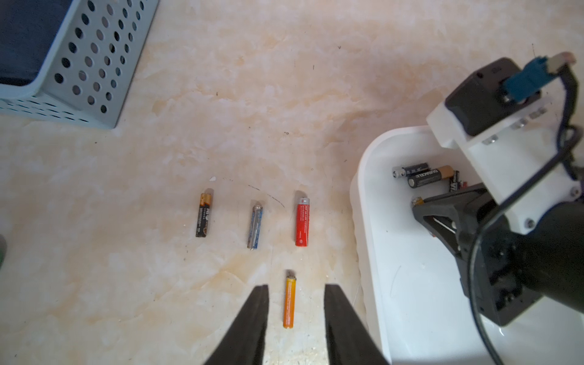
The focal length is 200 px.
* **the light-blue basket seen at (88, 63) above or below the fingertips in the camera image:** Above.
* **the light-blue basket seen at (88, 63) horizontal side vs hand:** Left.
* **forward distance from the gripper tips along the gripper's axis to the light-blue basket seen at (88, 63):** 16 cm.
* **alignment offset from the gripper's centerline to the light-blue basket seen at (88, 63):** Left: 20 cm, up: 9 cm.
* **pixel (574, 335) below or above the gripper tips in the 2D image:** Below.
